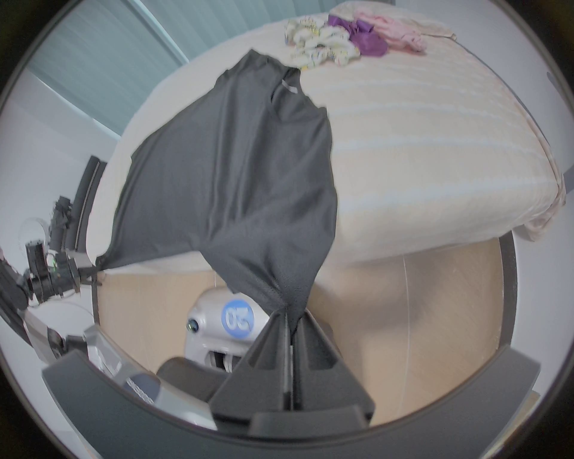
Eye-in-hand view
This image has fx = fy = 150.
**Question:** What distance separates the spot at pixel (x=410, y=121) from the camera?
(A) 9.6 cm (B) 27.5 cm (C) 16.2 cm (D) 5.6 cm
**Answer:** C

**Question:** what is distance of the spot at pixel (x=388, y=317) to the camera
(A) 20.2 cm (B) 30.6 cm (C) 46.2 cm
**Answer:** C

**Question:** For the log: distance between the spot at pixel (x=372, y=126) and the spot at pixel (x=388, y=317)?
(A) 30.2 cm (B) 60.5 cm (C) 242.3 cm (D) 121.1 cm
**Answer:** B

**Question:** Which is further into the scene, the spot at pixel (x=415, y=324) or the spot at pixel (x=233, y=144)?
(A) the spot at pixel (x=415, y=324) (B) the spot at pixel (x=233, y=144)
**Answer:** A

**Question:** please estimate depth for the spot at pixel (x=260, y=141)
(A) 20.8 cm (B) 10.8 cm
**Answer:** A

